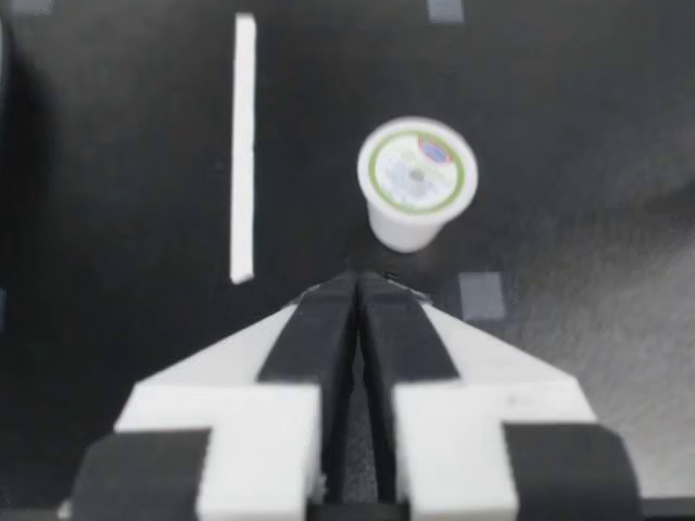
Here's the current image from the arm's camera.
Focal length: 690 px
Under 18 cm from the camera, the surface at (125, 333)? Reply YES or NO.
NO
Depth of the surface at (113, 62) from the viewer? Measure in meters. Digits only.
0.338
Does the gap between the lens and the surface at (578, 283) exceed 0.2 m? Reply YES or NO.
YES
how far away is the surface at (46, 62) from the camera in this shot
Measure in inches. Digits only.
13.2
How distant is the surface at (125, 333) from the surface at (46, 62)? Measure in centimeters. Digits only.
14.5
